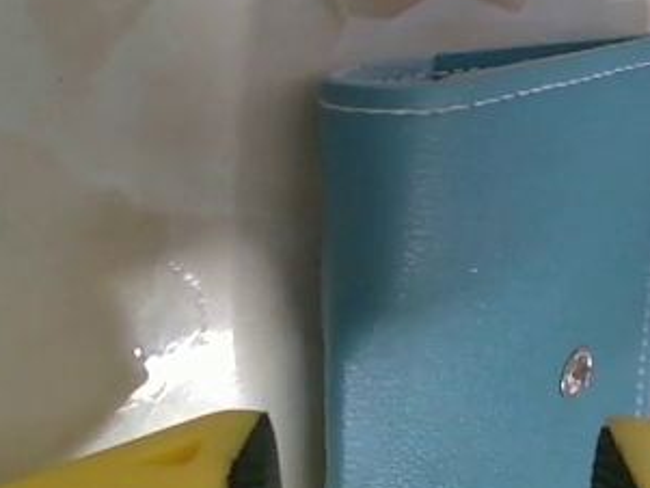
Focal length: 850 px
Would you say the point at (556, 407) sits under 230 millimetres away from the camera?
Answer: yes
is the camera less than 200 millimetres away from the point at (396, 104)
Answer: yes
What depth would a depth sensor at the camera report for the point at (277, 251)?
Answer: 112 millimetres or so.
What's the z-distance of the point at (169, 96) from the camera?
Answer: The point at (169, 96) sits about 96 millimetres away.
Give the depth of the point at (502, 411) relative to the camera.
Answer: It's about 125 millimetres away.
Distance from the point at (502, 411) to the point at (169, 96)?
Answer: Just about 66 millimetres.
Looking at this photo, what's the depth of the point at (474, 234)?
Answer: Estimated at 109 millimetres.
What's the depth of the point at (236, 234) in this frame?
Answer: I'd say 107 millimetres.
